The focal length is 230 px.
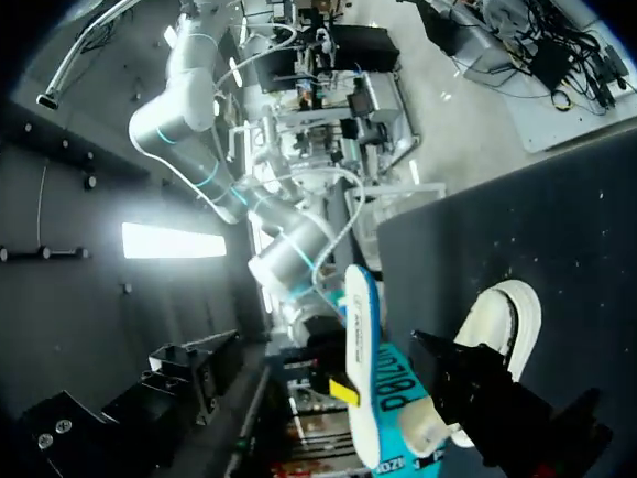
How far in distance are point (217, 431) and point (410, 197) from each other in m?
4.241

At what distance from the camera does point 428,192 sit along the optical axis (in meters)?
1.550

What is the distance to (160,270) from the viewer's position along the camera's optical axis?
2.602 metres

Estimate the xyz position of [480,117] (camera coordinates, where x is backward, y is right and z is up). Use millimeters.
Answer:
(-882, 839, 662)

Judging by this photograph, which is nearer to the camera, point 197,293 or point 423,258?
point 423,258

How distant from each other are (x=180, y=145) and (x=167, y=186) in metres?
3.099

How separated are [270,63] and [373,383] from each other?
2.236 meters

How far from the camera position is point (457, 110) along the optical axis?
105.7 centimetres

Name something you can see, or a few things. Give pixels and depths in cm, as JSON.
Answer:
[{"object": "insole", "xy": [368, 382], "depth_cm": 17.0}]

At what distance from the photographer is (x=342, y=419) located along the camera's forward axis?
3008 millimetres

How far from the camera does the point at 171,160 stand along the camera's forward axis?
426 millimetres

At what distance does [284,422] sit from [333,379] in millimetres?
4456

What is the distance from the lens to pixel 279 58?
1553 mm

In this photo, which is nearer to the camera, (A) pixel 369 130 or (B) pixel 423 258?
(B) pixel 423 258

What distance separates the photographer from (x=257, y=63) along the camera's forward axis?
60.67 inches

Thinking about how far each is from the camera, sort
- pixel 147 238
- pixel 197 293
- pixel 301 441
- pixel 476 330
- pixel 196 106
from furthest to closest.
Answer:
pixel 197 293
pixel 301 441
pixel 147 238
pixel 196 106
pixel 476 330

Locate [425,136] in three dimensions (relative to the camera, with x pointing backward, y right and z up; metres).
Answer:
(-1.507, 0.796, 0.792)

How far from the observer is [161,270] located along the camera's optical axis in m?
2.628
